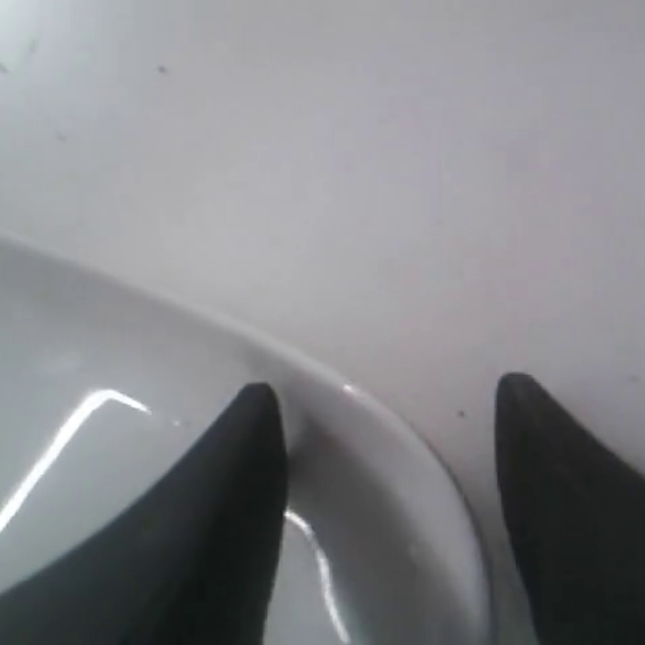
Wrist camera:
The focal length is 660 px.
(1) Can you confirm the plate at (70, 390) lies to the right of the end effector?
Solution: nope
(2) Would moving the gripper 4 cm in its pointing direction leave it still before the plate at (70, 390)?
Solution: nope
